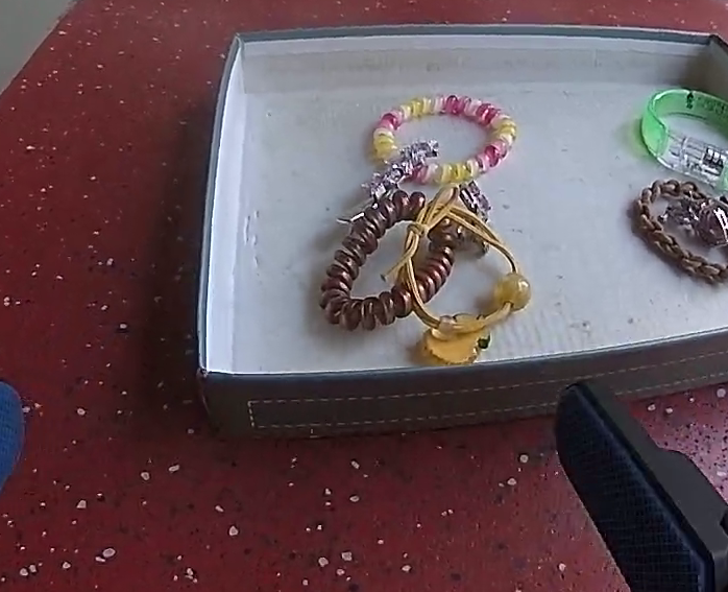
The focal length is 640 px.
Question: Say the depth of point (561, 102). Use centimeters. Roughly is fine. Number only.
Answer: 32

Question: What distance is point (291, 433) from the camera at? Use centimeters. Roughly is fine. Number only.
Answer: 19

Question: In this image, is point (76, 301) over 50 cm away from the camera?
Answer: no

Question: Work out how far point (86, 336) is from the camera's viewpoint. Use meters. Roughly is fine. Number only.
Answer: 0.22

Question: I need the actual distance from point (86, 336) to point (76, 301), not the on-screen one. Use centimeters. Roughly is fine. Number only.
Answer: 2

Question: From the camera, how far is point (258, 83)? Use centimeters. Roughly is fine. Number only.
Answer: 32

